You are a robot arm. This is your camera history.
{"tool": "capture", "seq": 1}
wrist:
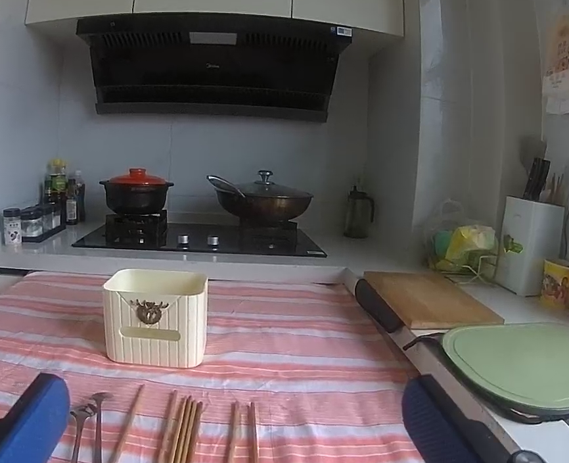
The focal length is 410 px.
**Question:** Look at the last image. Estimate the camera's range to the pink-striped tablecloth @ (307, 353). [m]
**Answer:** 0.7 meters

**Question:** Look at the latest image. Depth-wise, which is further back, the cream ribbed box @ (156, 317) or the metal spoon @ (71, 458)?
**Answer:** the cream ribbed box

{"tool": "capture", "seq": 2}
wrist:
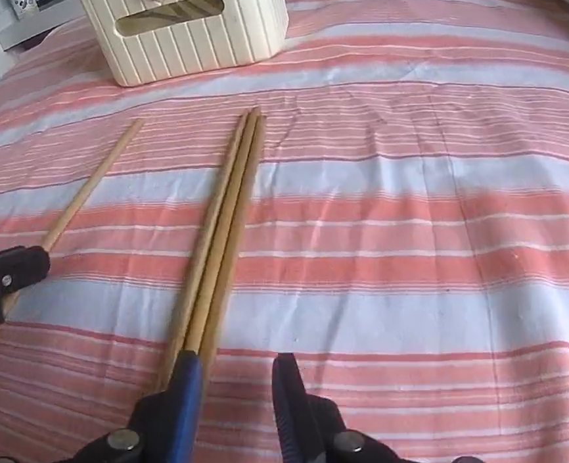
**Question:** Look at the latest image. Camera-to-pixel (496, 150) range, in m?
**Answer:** 0.2 meters

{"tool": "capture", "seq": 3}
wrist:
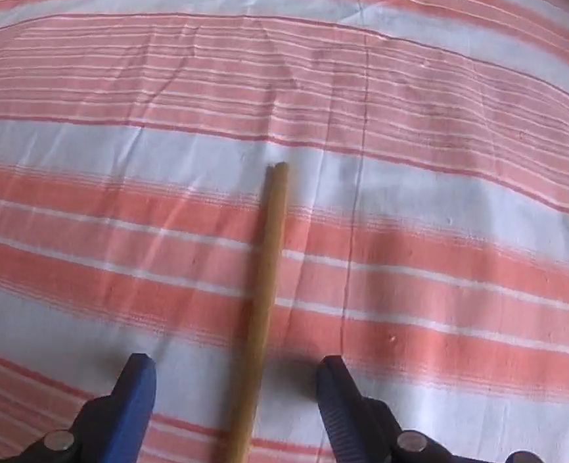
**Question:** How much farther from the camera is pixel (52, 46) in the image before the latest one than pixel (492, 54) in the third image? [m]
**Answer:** 0.4 meters

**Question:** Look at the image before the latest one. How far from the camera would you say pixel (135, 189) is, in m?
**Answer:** 0.2 meters

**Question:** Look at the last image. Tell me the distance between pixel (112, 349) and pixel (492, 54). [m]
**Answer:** 0.2 meters

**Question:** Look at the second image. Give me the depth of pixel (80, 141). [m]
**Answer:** 0.3 meters

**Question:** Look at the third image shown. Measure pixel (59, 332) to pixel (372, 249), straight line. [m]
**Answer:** 0.1 meters

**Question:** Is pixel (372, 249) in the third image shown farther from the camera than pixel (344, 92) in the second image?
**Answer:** no

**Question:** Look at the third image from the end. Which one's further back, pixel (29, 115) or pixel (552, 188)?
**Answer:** pixel (29, 115)

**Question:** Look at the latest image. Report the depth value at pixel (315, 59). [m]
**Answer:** 0.2 meters

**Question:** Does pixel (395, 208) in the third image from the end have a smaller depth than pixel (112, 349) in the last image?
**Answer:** no

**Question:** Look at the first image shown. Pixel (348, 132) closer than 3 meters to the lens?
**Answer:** yes

